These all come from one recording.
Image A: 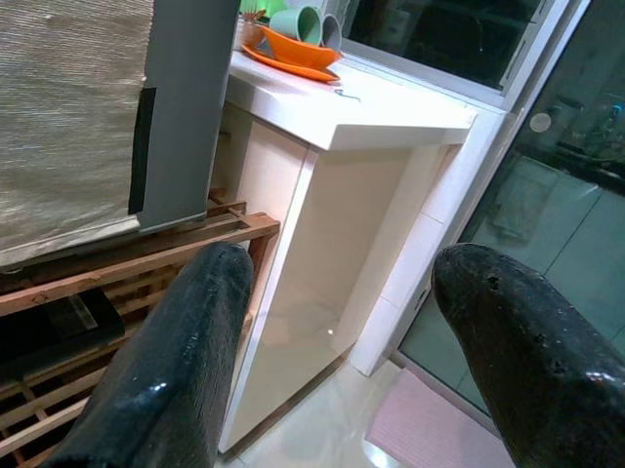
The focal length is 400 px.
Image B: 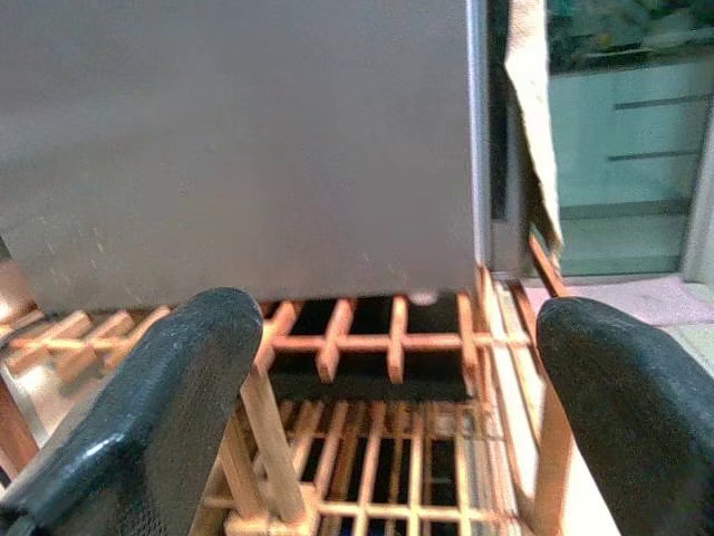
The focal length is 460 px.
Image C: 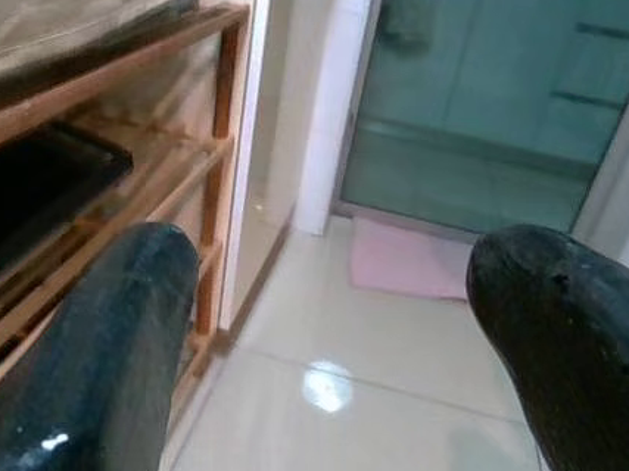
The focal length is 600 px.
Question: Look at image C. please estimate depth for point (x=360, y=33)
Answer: That's 121.6 cm.

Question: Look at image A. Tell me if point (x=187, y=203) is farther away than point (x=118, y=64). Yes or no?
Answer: Yes.

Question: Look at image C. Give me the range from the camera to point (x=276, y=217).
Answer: It's 115.8 cm away.

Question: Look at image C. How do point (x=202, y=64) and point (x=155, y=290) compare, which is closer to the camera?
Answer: Going with point (x=155, y=290).

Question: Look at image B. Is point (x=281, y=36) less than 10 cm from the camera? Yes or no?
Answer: No.

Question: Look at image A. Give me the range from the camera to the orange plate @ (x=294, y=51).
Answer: Around 76.1 cm.

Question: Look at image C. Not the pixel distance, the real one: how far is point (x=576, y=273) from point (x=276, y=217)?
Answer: Roughly 108.6 cm in a straight line.

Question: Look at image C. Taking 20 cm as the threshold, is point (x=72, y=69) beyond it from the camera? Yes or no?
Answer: Yes.

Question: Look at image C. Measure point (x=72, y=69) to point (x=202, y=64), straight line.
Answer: Just about 37.7 cm.

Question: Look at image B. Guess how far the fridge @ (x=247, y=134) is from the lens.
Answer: That's 33.1 cm.

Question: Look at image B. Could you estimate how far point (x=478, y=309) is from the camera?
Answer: About 36.6 cm.

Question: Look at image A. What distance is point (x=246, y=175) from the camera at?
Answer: I'd say 58.6 cm.

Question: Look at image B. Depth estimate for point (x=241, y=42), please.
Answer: Around 30.1 cm.

